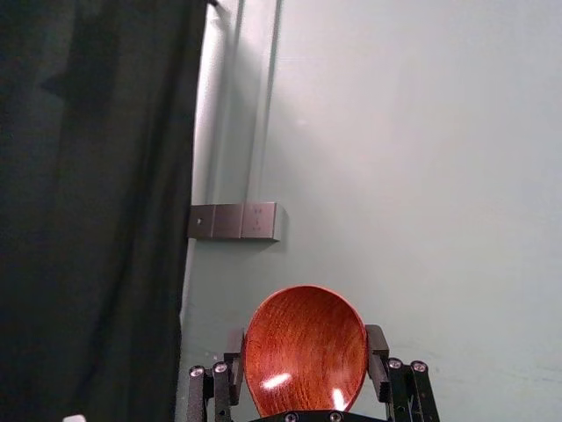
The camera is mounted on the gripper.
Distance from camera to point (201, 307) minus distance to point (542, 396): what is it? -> 34.5 centimetres
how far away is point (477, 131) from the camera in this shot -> 66.2 centimetres
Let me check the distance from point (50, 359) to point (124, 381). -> 17.2 centimetres
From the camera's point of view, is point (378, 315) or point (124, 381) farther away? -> Point (124, 381)
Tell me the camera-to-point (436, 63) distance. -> 72.3 centimetres
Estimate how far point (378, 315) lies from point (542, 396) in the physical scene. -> 27.3 centimetres
